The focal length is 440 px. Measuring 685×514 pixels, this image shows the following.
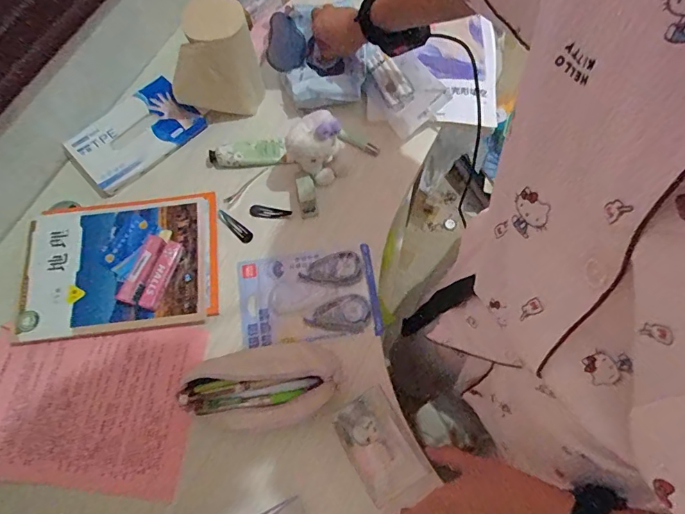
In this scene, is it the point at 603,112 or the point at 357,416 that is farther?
the point at 357,416

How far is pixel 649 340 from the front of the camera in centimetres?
20.3

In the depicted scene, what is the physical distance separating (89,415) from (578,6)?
0.65 m

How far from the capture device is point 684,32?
16.2 cm

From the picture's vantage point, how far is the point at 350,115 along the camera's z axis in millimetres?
694

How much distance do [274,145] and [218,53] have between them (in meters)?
0.15

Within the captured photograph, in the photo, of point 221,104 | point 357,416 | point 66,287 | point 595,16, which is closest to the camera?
point 595,16

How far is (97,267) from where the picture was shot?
0.62 metres

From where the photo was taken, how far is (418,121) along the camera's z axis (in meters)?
0.68

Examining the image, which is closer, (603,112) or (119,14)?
(603,112)

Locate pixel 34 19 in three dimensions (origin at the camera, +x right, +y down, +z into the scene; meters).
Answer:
(-0.382, -0.294, 0.552)

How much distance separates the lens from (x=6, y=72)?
55.2 cm

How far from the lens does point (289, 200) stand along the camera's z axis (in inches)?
26.36

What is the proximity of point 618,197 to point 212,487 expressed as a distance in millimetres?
539

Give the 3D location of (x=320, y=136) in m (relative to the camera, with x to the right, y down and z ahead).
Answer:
(-0.030, -0.161, 0.595)

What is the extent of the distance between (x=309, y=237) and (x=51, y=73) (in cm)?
41.9

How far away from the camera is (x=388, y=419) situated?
0.53 m

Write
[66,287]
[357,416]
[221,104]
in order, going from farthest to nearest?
[221,104]
[66,287]
[357,416]

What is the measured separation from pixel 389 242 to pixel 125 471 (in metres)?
0.46

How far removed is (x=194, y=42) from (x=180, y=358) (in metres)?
0.42

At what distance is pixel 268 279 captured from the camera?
0.63 meters

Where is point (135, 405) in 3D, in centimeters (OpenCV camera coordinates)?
(-26.6, 19.1, 57.3)

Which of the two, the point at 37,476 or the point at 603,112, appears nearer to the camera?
the point at 603,112
